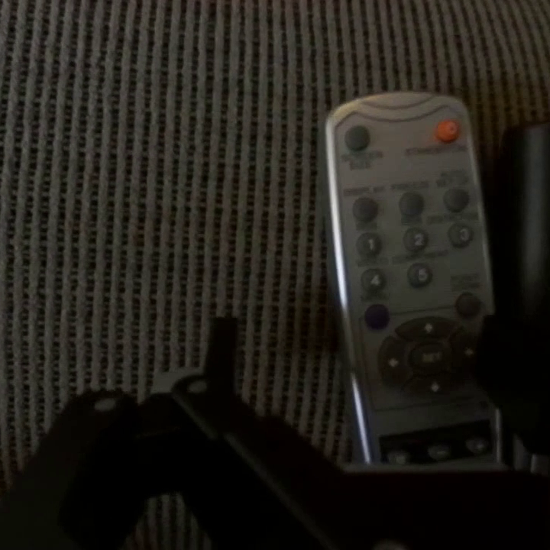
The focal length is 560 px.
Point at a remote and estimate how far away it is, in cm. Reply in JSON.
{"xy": [402, 189], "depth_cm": 17.3}
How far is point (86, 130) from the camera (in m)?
0.180
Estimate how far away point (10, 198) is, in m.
0.176
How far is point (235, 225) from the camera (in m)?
0.186
